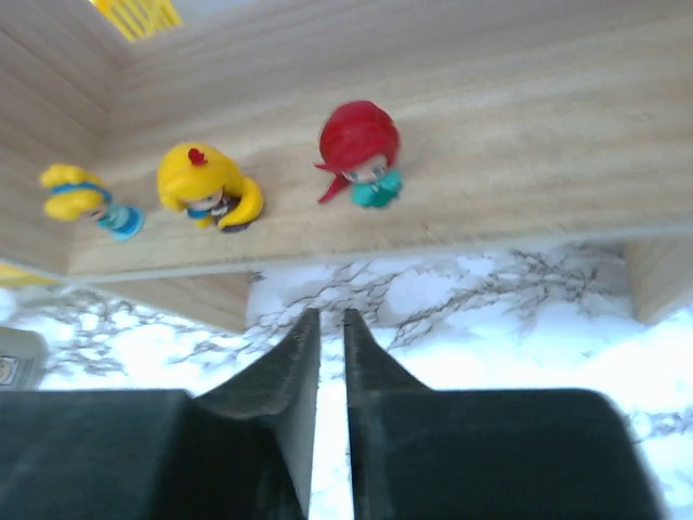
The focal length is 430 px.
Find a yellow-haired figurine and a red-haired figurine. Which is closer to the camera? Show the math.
Yellow-haired figurine: at (200, 181), depth ≈ 19.4 cm
Red-haired figurine: at (360, 138), depth ≈ 17.2 cm
Depths: 17.2 < 19.4
Answer: red-haired figurine
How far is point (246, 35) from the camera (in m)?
0.292
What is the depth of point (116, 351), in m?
0.517
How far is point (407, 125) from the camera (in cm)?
22.4
